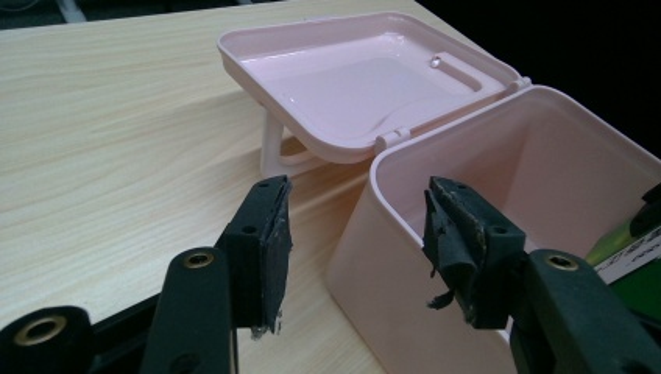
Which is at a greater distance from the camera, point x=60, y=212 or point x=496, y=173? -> Point x=496, y=173.
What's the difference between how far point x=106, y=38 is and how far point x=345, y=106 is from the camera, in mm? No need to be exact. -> 128 mm.
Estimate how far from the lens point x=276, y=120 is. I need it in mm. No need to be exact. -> 236 mm.
